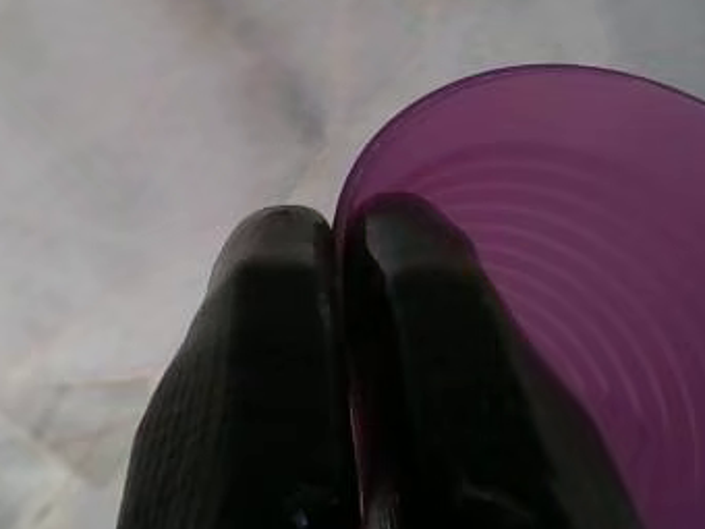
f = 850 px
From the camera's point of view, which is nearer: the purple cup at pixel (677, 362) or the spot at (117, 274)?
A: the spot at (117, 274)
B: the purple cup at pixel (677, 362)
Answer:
B
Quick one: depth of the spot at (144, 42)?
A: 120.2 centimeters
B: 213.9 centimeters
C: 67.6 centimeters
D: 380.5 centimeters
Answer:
C
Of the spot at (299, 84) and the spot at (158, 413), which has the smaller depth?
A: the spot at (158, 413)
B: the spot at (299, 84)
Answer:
A
